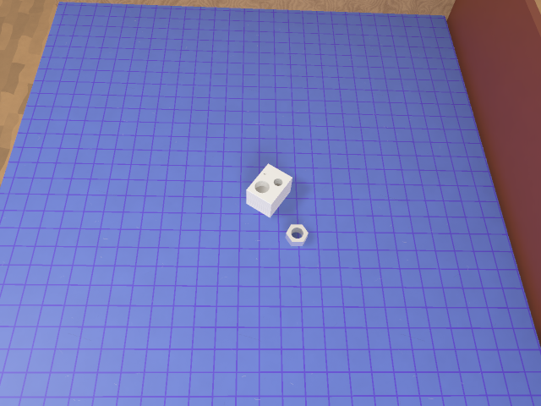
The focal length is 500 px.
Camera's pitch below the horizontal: 59°
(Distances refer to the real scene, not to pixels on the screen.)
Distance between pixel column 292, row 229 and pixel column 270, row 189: 4 inches
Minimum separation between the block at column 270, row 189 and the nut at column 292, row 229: 2 inches
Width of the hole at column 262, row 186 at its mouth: 1 inch
